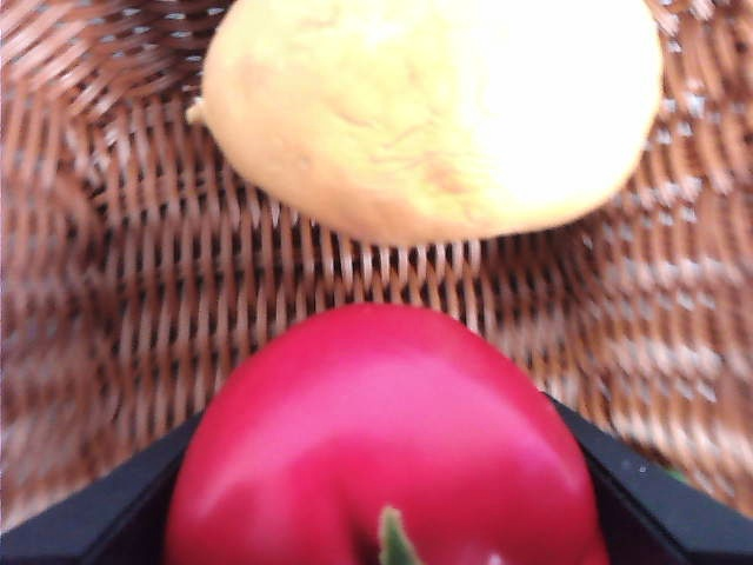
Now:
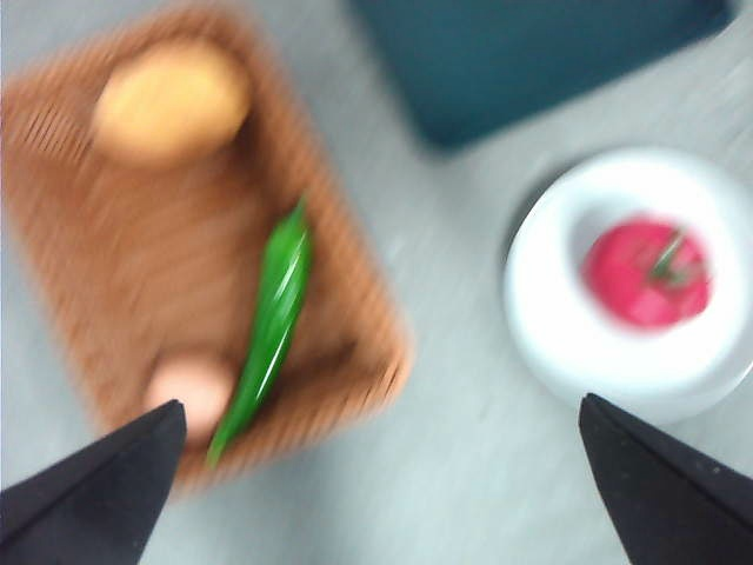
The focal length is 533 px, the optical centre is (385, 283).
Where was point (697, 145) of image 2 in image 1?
out of view
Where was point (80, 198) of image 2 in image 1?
[60, 243]
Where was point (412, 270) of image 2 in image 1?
out of view
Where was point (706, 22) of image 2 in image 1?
out of view
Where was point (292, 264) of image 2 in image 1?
out of view
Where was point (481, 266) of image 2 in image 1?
out of view
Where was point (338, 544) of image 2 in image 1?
out of view
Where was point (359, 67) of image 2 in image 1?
out of view
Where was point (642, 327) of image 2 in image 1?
out of view
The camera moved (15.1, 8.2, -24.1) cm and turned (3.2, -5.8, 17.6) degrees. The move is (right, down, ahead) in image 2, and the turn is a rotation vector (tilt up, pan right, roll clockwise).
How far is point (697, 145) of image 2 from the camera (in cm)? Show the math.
Match in image 1: out of view, so can't triangulate
Depth ≈ 40.0 cm
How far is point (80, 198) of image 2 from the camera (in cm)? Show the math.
Match in image 1: (60, 243)
Lens distortion: small
Without the rotation = (60, 243) rotated by (-3.2, 5.8, -17.6) degrees = (136, 361)
Shift in y = 361 − 198 = 163 px
Pixels from centre = 361 − 283 = 78 px
Depth = (focal length × move down − pixels from centre × move ahead) ÷ shift = (533 × 8.2 − 78 × (-24.1)) ÷ 163 = (4370.6 − (-1879.8)) ÷ 163 = 6250.4 ÷ 163 = 38.3 cm
